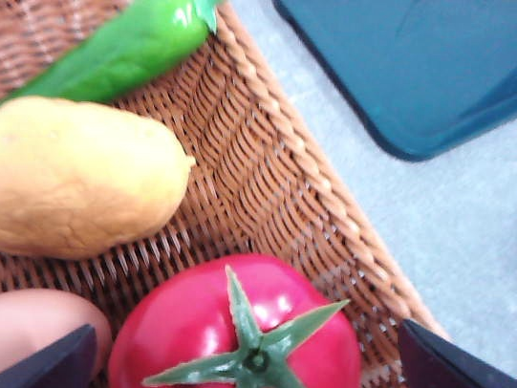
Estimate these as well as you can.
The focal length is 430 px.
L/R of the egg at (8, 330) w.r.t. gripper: Left.
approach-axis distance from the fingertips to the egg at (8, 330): 2.7 centimeters.
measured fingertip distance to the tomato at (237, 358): 1.0 centimeters.
